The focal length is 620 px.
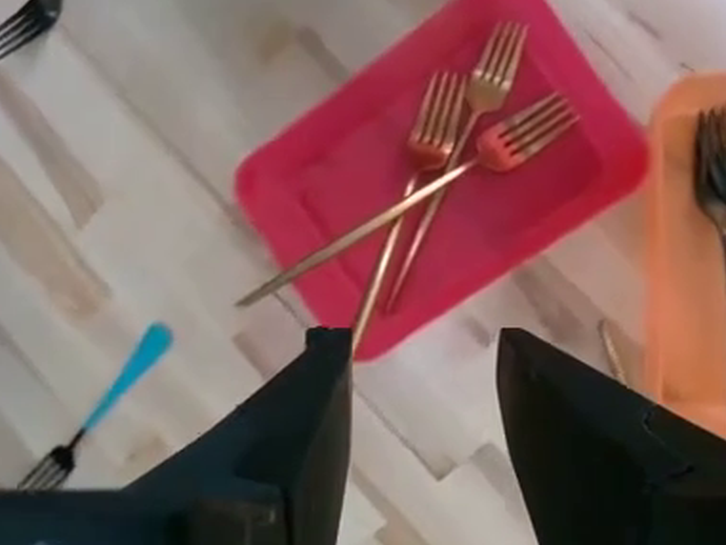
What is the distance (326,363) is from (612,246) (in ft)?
0.993

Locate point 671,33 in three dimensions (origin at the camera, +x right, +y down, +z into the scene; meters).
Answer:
(0.171, -0.132, 0.333)

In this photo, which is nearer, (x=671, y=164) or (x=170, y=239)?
(x=671, y=164)

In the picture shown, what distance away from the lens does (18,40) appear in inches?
16.80

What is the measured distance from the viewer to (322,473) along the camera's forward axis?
0.073m

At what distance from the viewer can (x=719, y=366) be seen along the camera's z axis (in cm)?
34.0

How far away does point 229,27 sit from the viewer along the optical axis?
0.392 meters

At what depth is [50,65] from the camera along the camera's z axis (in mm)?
424

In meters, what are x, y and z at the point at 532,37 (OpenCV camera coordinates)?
(0.095, -0.132, 0.340)

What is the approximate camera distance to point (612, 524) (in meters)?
0.070

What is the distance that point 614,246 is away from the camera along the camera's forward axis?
0.352 metres

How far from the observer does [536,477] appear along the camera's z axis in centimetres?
9.3

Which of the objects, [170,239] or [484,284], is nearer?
[484,284]

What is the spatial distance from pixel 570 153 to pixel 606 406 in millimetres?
299

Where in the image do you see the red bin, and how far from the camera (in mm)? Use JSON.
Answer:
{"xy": [326, 195], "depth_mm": 387}

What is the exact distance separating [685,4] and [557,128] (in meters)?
0.095

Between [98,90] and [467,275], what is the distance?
27.5cm

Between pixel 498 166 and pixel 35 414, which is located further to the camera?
pixel 35 414
